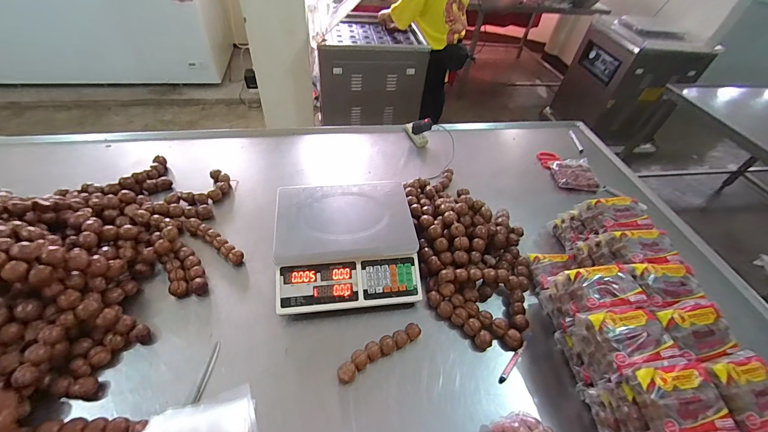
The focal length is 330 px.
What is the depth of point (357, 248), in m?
0.762
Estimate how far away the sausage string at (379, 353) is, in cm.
68.4
